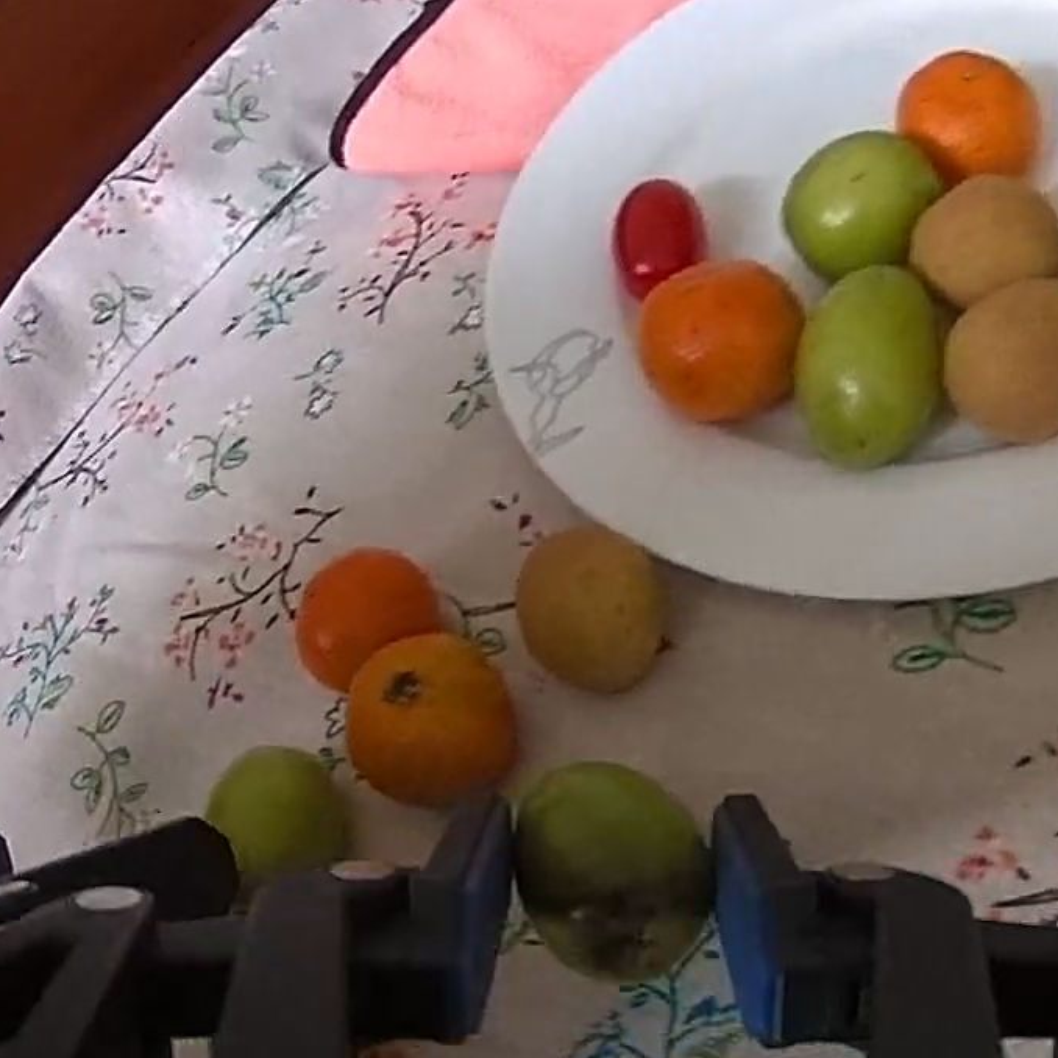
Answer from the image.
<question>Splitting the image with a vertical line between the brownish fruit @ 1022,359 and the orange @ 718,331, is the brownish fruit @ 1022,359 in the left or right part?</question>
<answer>right</answer>
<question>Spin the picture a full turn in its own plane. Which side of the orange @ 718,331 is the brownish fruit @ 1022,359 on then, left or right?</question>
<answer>right</answer>
